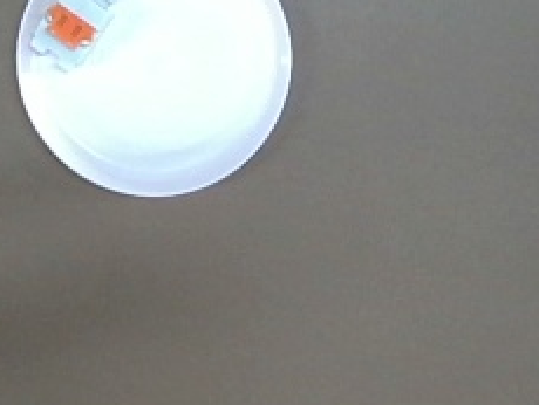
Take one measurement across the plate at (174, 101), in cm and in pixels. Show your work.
Real span ≈ 18.4 cm
Edges: (17, 58), (289, 58)
Apparent span = 289 - 17 = 272 px
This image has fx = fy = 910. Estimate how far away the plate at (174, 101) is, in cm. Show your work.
Distance = focal length * real span / apparent span = 910 * 18.4 / 272 = 61.6 cm
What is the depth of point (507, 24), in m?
0.62
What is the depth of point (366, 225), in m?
0.64
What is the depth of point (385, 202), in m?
0.64
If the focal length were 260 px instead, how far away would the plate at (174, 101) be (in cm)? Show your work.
Distance = focal length * real span / apparent span = 260 * 18.4 / 272 = 17.6 cm
